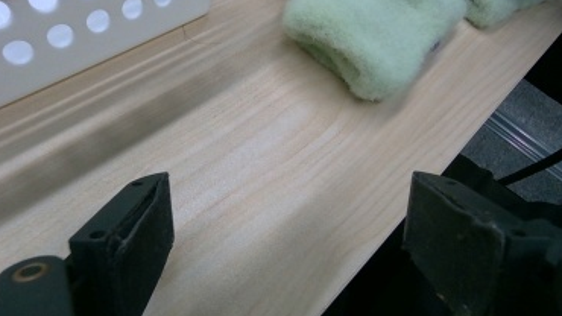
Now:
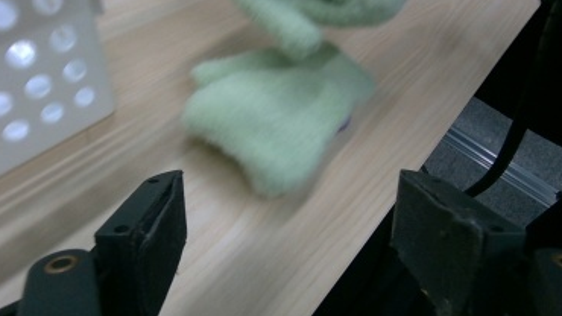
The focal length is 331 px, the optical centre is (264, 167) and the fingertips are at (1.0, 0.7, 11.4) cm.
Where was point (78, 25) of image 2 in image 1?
out of view
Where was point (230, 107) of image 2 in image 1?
[339, 3]
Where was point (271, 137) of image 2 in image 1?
[378, 37]
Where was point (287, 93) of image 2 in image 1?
[389, 0]
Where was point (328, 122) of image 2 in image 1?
[427, 34]
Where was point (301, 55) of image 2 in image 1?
out of view
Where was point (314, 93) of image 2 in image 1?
[414, 4]
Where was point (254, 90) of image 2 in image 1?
out of view
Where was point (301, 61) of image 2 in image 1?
out of view
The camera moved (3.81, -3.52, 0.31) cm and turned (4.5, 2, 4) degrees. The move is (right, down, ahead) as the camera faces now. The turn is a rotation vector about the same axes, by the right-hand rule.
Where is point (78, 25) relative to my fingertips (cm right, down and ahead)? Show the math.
Same point in image 1: out of view, so can't triangulate
Depth ≈ 12.1 cm
Right of the camera = (x - centre x) * depth / focal length = (78 - 264) * 12.1 / 331 = -6.8 cm
Down from the camera = (y - centre y) * depth / focal length = (25 - 167) * 12.1 / 331 = -5.2 cm
Offset = (right, down, depth) - fingertips = (-6.8, -5.2, 12.1) - (1.0, 0.7, 11.4) = (-7.8, -5.9, 0.7) cm
Would closing now pinch that exact spot? no
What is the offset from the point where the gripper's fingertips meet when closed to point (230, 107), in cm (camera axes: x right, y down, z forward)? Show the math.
Same point in image 1: (339, 3)
Lens distortion: small
Without the rotation = (339, 3) rotated by (-4.5, -2, -4) degrees = (314, 31)
Shift in x = 314 - 230 = 84 px
Pixels from centre = 314 - 264 = 50 px
Depth = (focal length * move right - pixels from centre * move ahead) / shift = (331 * 3.81 - 50 * 0.31) / 84 = (1261.11 - 15.5) / 84 = 1245.61 / 84 = 14.8 cm
Right of the camera = (x - centre x) * depth / focal length = (230 - 264) * 14.8 / 331 = -1.5 cm
Down from the camera = (y - centre y) * depth / focal length = (107 - 167) * 14.8 / 331 = -2.7 cm
Offset = (right, down, depth) - fingertips = (-1.5, -2.7, 14.8) - (1.0, 0.7, 11.4) = (-2.5, -3.4, 3.4) cm
Would closing now pinch that exact spot? no
